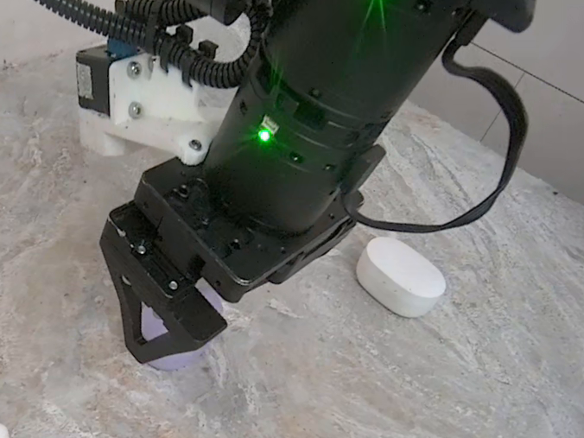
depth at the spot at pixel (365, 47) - 21.1 cm
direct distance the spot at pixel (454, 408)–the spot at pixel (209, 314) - 21.2 cm
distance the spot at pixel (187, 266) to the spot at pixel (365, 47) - 10.1 cm
